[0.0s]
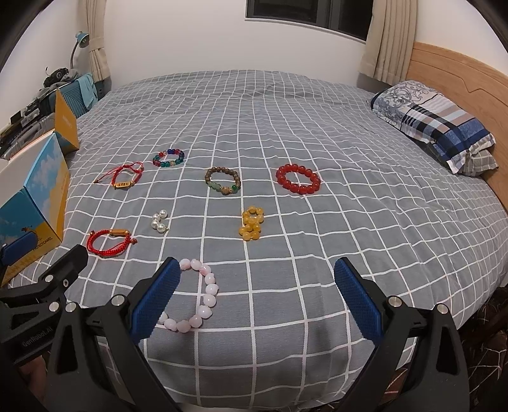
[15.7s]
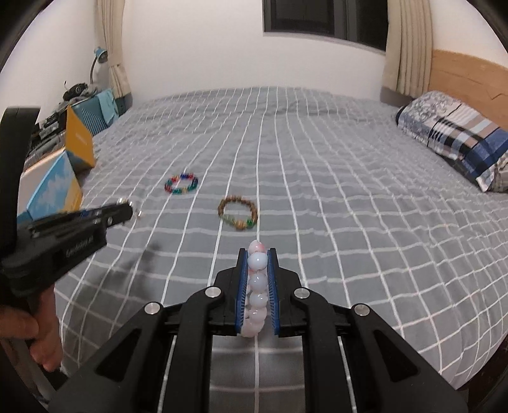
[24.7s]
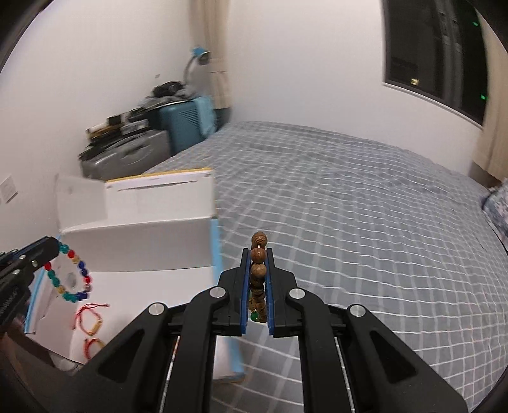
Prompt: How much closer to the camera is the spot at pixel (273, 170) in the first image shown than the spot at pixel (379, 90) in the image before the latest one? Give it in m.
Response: 0.602 metres.

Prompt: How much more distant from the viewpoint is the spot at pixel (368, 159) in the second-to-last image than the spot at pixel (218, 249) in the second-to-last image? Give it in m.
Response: 0.198 metres.

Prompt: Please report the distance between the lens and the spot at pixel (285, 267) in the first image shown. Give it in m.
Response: 0.198 metres.

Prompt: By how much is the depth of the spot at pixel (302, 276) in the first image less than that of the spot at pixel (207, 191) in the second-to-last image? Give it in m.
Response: 0.122 metres.

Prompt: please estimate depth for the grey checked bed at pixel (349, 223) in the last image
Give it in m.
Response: 0.499 metres.

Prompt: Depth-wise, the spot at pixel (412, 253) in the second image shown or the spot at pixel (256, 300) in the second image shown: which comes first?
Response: The spot at pixel (256, 300) in the second image shown.

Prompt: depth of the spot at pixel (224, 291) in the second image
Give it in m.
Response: 0.075 metres.

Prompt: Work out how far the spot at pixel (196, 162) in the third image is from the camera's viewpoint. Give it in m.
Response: 0.801 metres.

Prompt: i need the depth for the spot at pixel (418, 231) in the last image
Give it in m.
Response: 0.461 metres.

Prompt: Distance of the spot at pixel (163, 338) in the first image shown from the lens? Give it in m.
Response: 0.129 metres.

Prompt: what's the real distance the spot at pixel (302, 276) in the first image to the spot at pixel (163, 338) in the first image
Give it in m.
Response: 0.150 metres.

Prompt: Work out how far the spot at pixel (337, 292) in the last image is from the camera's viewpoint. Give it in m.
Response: 0.317 metres.

